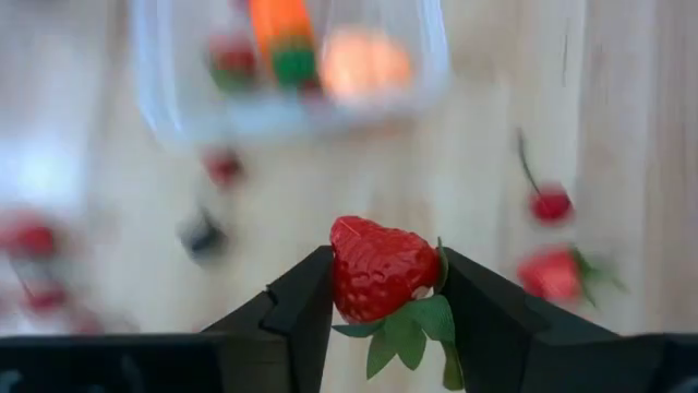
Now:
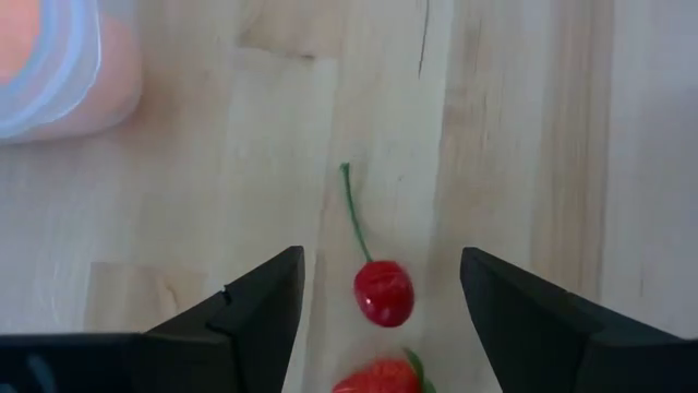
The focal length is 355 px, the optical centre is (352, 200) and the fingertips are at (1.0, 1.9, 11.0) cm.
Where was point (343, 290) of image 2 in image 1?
[519, 209]
